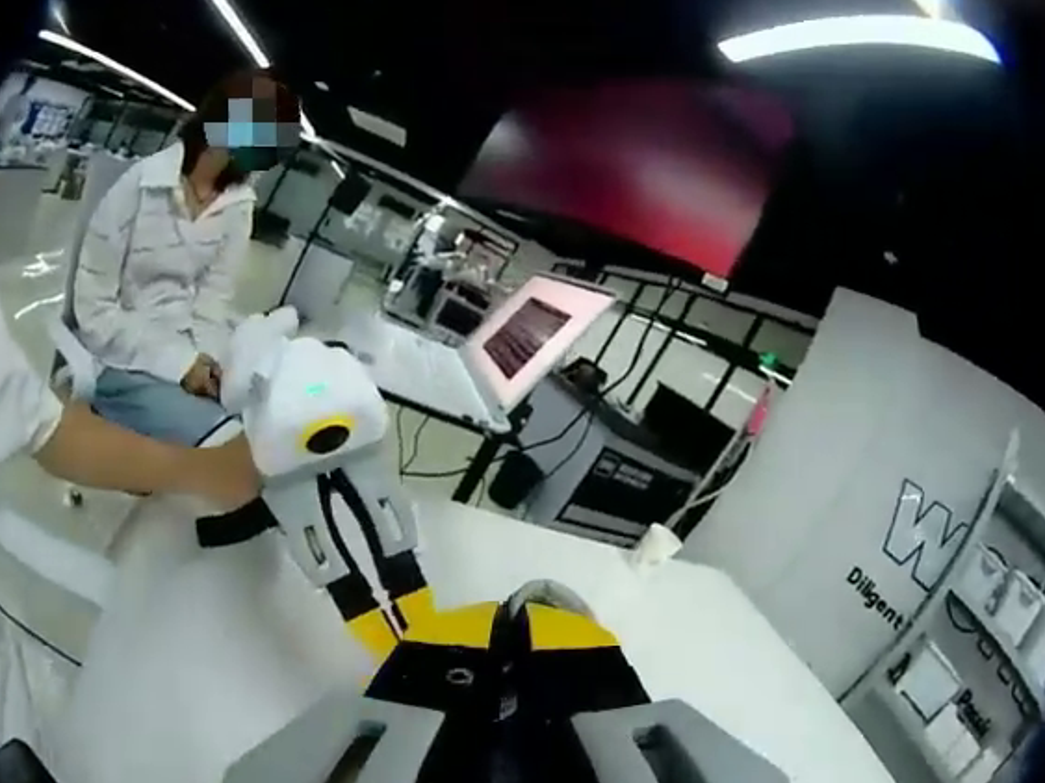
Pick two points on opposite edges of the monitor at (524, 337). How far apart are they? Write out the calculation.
Real size ≈ 22.6 cm
Endpoints: (483, 381), (578, 281)
Apparent size = √((578 - 483)² + (381 - 281)²) = 138 px
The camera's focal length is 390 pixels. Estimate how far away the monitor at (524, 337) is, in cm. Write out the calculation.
Distance = focal length · real size / apparent size = 390 · 22.6 / 138 = 63.9 cm
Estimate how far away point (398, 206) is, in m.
5.386
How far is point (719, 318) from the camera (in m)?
3.746
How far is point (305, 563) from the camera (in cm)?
18.0
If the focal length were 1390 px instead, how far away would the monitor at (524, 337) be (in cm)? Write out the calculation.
Distance = focal length · real size / apparent size = 1390 · 22.6 / 138 = 227.6 cm
